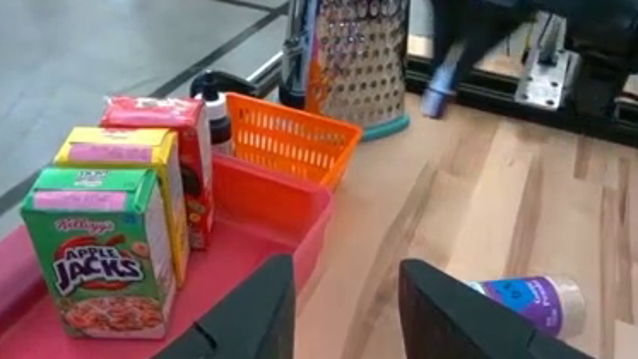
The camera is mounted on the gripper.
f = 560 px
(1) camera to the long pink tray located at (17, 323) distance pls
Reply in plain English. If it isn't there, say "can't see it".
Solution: It's 39.1 cm away.
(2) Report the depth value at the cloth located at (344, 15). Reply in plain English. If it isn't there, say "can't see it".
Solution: can't see it
